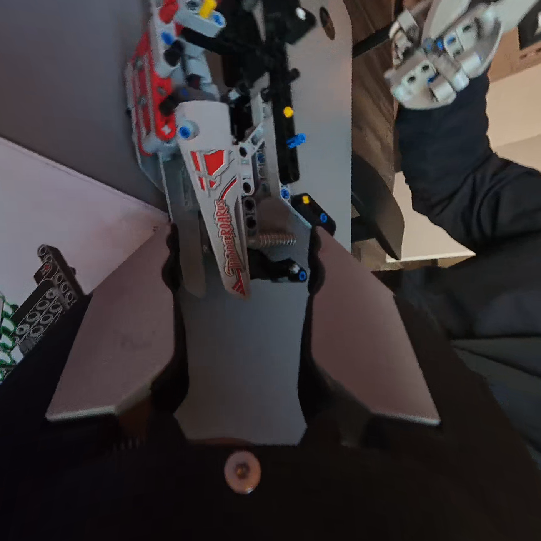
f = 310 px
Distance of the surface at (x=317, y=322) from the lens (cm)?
8.5 centimeters.
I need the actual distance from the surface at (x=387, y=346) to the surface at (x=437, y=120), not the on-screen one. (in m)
0.400 meters.
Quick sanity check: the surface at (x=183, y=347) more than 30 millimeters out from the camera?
Yep.
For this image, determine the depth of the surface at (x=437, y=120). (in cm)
38.2 centimeters.
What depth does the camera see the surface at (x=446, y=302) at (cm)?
37.8 centimeters.
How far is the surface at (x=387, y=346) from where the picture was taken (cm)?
8.0 centimeters.
